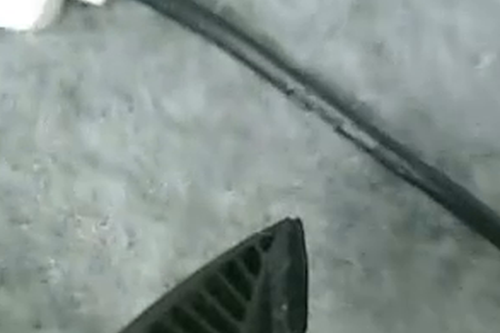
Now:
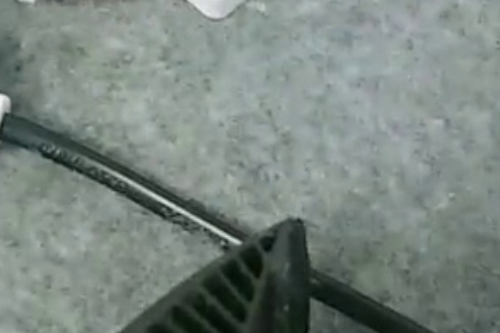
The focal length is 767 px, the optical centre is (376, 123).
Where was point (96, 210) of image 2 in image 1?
[211, 73]
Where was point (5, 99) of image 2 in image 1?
out of view
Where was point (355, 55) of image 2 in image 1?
out of view
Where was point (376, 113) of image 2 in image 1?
out of view
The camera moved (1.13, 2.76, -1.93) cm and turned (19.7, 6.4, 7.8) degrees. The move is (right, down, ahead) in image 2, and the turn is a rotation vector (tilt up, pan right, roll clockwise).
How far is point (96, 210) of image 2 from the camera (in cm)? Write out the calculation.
Same point in image 1: (211, 73)
Lens distortion: small
With the camera's turn undone = (211, 73) rotated by (-19.7, -6.4, -7.8) degrees = (122, 376)
Disparity in y = 376 − 210 = 166 px
Pixels from centre = 376 − 123 = 253 px
Depth = (focal length × move down − pixels from centre × move ahead) / disparity = (767 × 2.76 − 253 × (-1.93)) / 166 = (2116.92 − (-488.29)) / 166 = 2605.21 / 166 = 15.7 cm
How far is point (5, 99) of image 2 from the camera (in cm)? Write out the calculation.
Same point in image 1: out of view, so can't triangulate
Estimated depth ≈ 15.1 cm
